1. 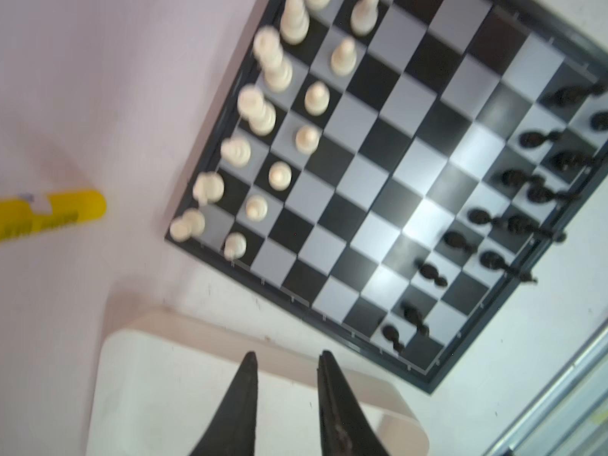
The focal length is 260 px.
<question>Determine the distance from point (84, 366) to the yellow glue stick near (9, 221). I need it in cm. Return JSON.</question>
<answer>{"result_cm": 17.7}</answer>
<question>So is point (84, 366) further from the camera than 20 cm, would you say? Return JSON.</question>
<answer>{"result": true}</answer>
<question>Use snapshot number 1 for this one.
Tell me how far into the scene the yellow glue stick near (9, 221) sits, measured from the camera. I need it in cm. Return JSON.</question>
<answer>{"result_cm": 13.3}</answer>
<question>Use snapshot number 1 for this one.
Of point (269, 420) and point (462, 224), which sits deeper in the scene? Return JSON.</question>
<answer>{"result": "point (269, 420)"}</answer>
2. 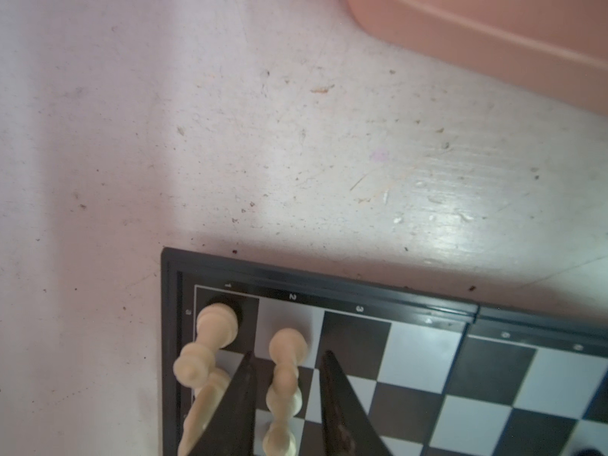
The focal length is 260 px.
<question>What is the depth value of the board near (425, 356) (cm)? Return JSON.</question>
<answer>{"result_cm": 10.9}</answer>
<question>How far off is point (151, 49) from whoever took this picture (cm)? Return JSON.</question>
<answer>{"result_cm": 10.0}</answer>
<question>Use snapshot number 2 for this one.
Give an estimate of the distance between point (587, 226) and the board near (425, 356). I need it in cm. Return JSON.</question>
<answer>{"result_cm": 8.5}</answer>
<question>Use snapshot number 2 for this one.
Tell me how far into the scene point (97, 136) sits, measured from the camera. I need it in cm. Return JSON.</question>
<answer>{"result_cm": 10.9}</answer>
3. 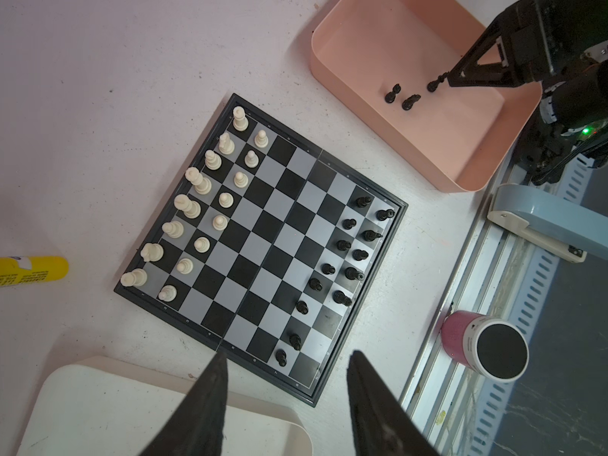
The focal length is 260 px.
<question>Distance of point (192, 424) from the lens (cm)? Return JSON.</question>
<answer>{"result_cm": 6.1}</answer>
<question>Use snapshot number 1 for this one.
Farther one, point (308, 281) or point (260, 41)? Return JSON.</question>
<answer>{"result": "point (308, 281)"}</answer>
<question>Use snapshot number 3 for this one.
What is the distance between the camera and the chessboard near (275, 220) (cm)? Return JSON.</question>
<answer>{"result_cm": 29.5}</answer>
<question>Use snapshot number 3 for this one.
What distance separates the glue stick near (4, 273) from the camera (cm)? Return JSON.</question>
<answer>{"result_cm": 19.6}</answer>
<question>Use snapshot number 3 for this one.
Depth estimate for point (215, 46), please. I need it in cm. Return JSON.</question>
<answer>{"result_cm": 32.0}</answer>
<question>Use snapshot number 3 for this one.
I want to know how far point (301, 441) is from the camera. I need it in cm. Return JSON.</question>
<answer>{"result_cm": 28.5}</answer>
